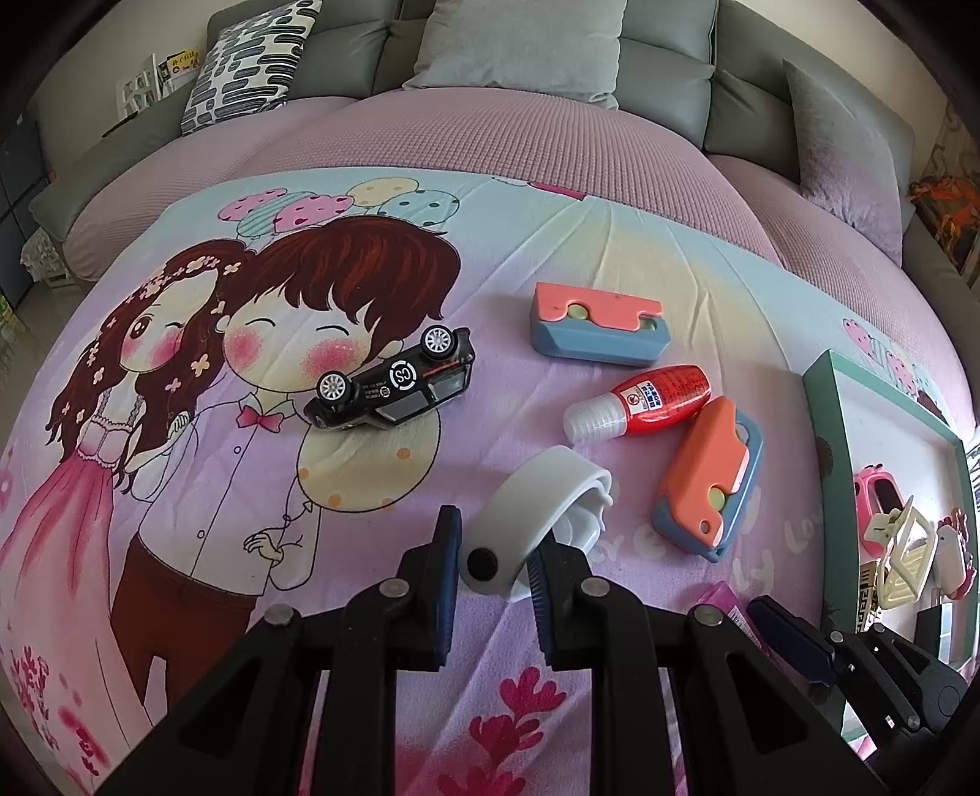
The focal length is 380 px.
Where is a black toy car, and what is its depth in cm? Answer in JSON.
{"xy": [427, 374], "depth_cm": 14.0}
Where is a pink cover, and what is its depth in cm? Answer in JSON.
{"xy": [617, 156], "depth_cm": 34.6}
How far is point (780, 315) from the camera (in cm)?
21.6
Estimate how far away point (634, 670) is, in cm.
5.1
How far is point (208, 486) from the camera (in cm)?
13.5
